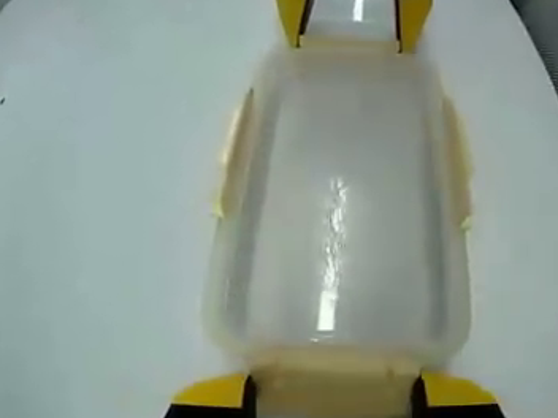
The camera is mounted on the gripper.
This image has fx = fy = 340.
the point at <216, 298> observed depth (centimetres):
16.4
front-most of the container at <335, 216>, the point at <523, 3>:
container at <335, 216>
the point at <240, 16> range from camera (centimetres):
27.1
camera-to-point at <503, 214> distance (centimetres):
15.9
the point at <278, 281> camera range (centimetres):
13.6
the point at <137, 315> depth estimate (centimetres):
16.9
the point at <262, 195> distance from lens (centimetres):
15.5
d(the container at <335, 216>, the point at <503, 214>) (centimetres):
10.2
